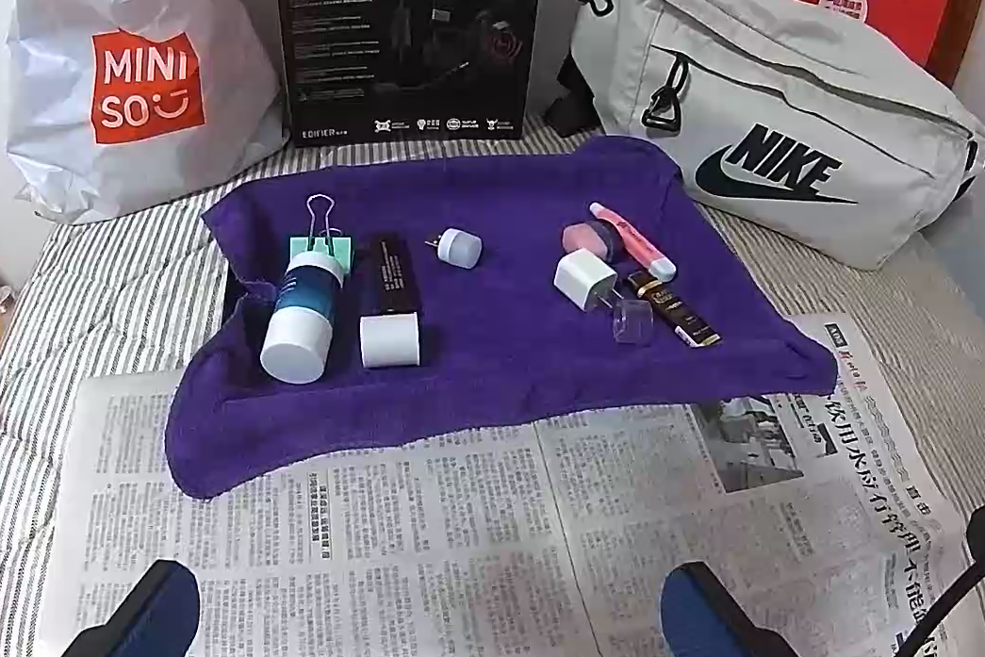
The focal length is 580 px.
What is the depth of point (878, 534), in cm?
25.8
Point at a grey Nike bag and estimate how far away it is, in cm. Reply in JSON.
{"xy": [797, 121], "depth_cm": 34.9}
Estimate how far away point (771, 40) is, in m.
0.338
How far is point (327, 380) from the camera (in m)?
0.320
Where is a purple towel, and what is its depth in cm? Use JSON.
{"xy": [227, 406], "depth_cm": 26.8}
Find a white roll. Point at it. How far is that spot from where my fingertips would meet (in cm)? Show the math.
Where the fingertips would meet: at (429, 554), depth ≈ 13.1 cm
White roll: at (389, 338), depth ≈ 30.7 cm
Forward = object depth - fingertip depth = 30.7 - 13.1 = 17.6 cm
Right of the fingertips ≈ -2.1 cm
Down from the fingertips ≈ -6.9 cm
Total distance = √(forward² + right² + down²) = √(17.6² + (-2.1)² + (-6.9)²) = 19.0 cm
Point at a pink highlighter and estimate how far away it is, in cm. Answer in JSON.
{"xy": [640, 249], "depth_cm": 37.9}
